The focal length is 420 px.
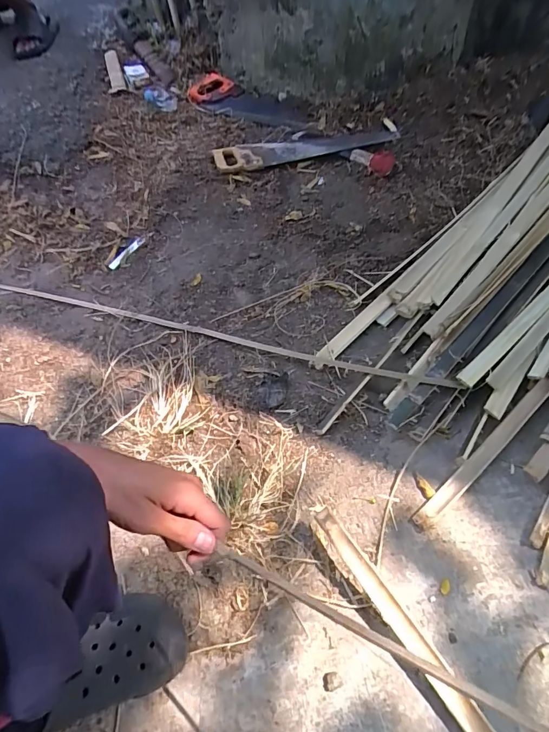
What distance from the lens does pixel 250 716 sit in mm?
513

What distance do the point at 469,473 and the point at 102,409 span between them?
643mm

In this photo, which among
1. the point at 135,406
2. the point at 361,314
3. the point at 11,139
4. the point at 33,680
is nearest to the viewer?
the point at 33,680

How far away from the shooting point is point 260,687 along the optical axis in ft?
1.74

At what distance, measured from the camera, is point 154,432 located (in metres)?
0.73

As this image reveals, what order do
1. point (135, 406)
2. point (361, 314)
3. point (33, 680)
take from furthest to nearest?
point (361, 314)
point (135, 406)
point (33, 680)

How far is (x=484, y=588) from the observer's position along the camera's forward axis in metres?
0.57

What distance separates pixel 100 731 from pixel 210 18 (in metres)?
2.01

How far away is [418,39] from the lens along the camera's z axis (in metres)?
1.15

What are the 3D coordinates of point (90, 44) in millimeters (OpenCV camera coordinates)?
(-789, -1379, 1794)

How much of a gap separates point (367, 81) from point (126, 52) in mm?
1021

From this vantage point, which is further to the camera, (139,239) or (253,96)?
(253,96)

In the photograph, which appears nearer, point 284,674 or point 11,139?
point 284,674

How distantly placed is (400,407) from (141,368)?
49.7 centimetres

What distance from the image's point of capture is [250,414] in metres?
0.75

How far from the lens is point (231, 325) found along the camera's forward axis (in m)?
0.89

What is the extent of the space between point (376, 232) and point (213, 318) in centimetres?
45.7

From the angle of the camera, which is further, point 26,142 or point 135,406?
point 26,142

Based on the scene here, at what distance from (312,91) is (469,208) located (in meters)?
0.73

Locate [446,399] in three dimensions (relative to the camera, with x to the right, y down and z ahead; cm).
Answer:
(29.8, 5.8, 72.2)

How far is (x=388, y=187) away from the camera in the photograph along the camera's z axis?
1.10 m

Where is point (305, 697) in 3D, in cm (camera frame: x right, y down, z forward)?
(3.8, 41.0, 51.7)

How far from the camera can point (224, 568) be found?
60.4 cm
